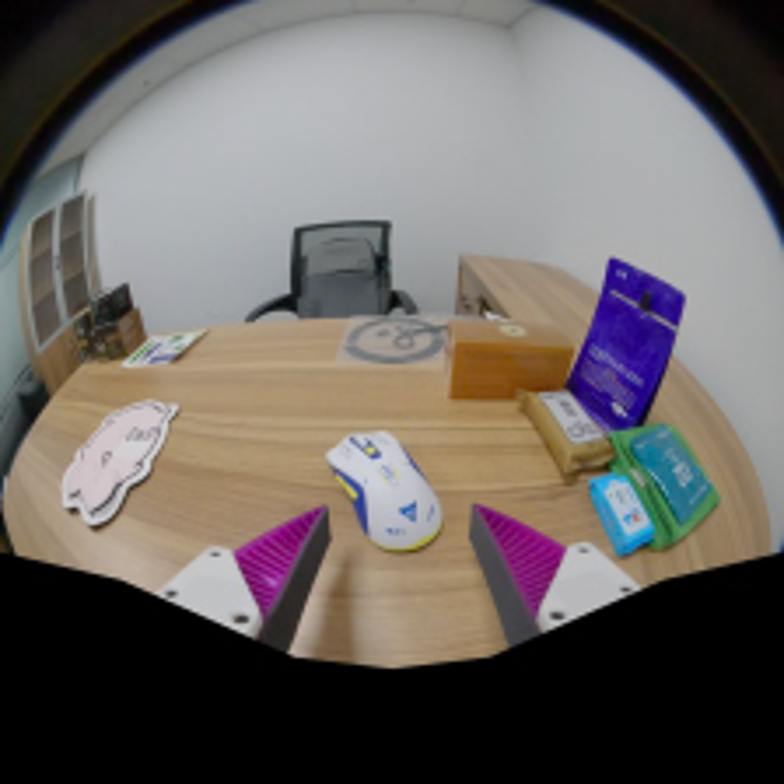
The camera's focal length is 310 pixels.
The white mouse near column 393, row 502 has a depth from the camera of 21 centimetres.
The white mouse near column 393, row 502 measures 6 centimetres across.
